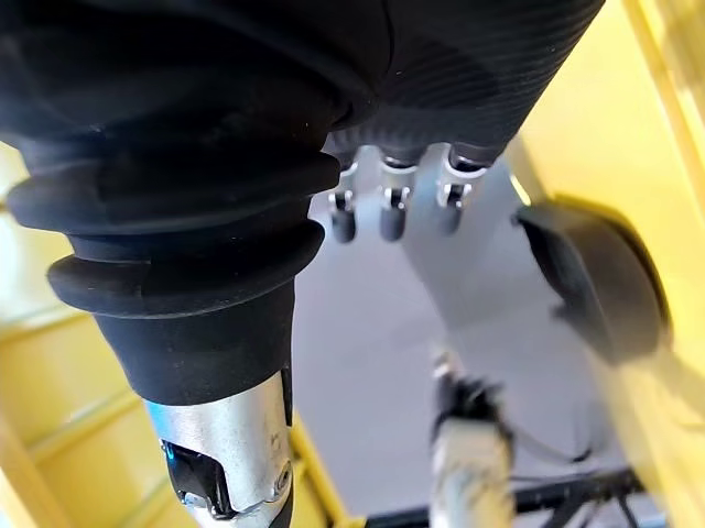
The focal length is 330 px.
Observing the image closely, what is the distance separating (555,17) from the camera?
0.064 meters

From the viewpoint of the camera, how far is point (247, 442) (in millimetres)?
87

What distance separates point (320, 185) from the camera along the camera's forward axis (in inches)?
2.63

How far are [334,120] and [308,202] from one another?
0.018 meters

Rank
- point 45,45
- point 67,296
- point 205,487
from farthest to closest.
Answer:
1. point 205,487
2. point 67,296
3. point 45,45

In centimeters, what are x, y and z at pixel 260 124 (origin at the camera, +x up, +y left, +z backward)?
(2.5, 1.4, -5.6)

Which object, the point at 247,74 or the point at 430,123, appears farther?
the point at 430,123

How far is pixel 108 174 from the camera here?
50mm

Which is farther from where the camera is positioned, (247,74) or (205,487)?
(205,487)

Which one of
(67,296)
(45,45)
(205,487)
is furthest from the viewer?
(205,487)

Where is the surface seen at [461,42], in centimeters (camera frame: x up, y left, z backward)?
(4.7, -2.4, -6.7)

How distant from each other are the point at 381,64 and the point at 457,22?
0.015m

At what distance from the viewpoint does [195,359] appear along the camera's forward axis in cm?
7.5

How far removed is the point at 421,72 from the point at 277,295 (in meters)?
0.059

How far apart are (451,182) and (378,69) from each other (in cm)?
9.0

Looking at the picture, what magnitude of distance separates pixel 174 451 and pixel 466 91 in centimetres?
11.6

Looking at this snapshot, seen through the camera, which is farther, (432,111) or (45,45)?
(432,111)

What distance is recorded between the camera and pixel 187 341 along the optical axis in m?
0.071

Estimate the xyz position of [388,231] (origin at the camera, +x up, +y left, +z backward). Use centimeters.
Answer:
(2.6, -2.5, -18.9)

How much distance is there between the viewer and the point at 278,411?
92 millimetres

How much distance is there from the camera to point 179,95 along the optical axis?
0.156ft

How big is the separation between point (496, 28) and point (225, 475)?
0.119m

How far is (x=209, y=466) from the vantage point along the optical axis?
8.6 cm
